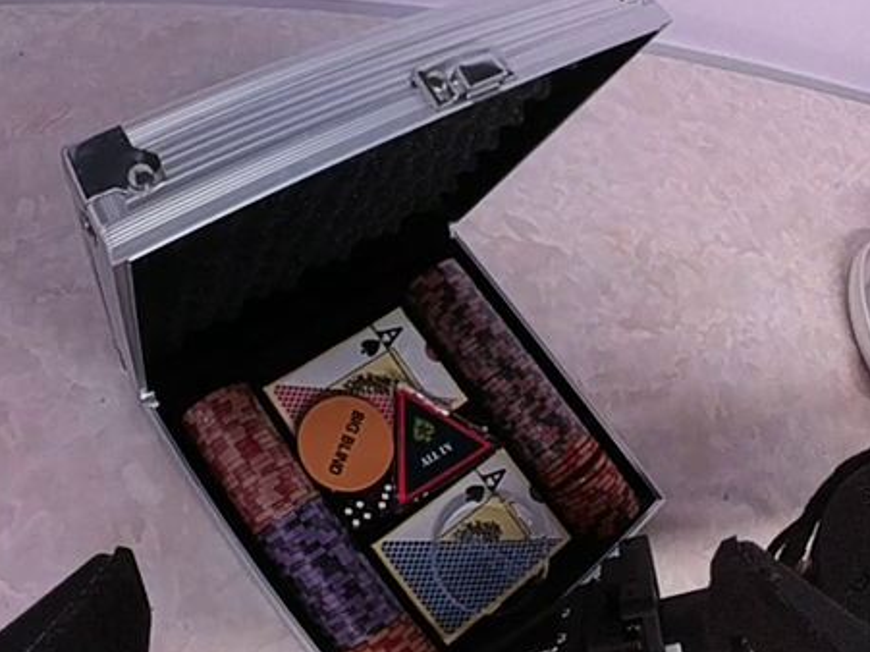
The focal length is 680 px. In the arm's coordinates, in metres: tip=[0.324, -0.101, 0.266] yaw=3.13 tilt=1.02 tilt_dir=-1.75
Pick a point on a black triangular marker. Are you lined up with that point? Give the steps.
Black triangular marker: pixel (436, 448)
Spot straight below the gripper: (292, 614)
Gap right in the picture ≈ 0.072 m
Gap up in the picture ≈ 0.088 m
Picture right, in the arm's axes = (cos(yaw), sin(yaw)) = (cos(3.13), sin(3.13)) = (-1.000, 0.012)
Picture up, in the arm's axes = (-sin(yaw), cos(yaw)) = (-0.012, -1.000)
Move = gap right × picture right + gap up × picture up = 0.072 × (-1.000, 0.012) + 0.088 × (-0.012, -1.000) = (-0.073, -0.087) m
New position = tip + move = (0.324, -0.101) + (-0.073, -0.087) = (0.251, -0.188) m
Distance to move = √((-0.073)² + (-0.087)²) = 0.114 m
Lined up (within 0.02 m)? 0.114 ≥ 0.02, so no
